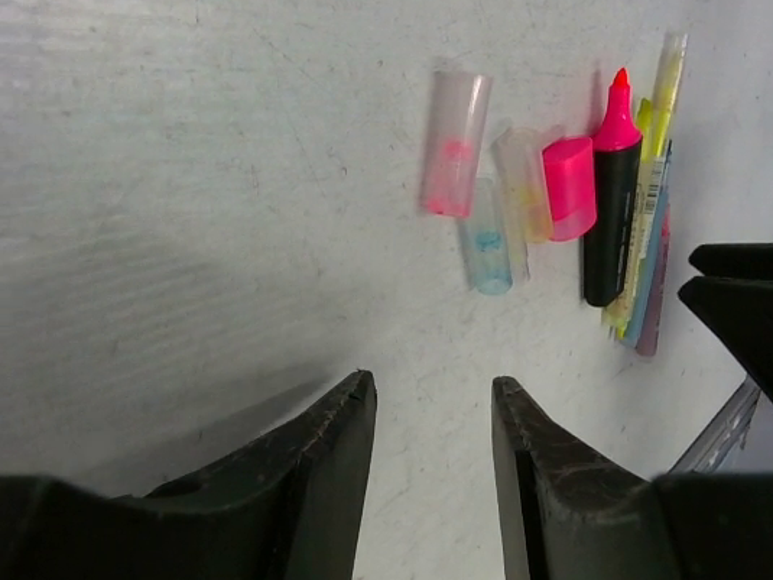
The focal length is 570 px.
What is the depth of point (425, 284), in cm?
17.6
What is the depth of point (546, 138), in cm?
20.2
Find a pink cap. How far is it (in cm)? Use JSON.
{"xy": [569, 156], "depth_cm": 19.5}
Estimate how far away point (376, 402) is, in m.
0.170
